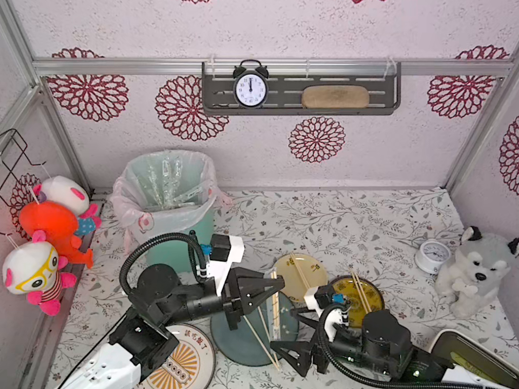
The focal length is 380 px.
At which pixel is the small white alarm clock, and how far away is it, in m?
(431, 256), 1.029 m
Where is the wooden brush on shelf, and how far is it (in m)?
(313, 97), 0.925 m
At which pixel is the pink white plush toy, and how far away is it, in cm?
(55, 188), 95.6 cm
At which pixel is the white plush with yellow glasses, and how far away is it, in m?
(33, 268), 0.807 m
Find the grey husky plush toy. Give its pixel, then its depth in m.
(470, 280), 0.862 m
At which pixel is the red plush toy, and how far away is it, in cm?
(47, 221), 90.1 cm
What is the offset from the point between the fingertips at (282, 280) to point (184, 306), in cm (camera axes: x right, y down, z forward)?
-15.4, 3.3, -3.8
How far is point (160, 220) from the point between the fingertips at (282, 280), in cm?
33.7
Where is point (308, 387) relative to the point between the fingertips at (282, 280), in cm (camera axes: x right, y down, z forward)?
7.7, 26.8, 22.3
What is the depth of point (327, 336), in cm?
65.0
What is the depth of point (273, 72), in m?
0.94
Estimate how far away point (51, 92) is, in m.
1.01
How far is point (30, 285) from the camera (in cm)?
81.5
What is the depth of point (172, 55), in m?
0.94
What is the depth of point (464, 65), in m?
0.95
